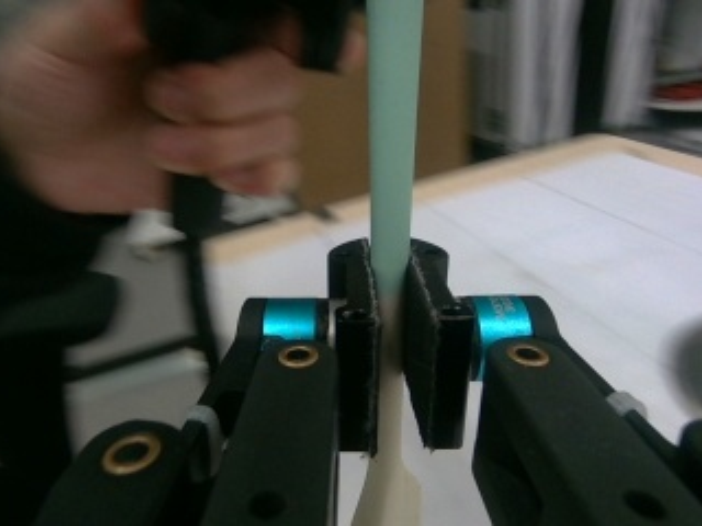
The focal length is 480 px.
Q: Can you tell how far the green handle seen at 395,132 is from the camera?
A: 3 in
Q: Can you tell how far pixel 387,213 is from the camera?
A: 4 in
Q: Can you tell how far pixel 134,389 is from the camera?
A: 48 in
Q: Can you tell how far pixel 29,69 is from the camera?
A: 6 in
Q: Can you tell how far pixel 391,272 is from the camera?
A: 4 in
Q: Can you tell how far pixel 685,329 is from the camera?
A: 12 in
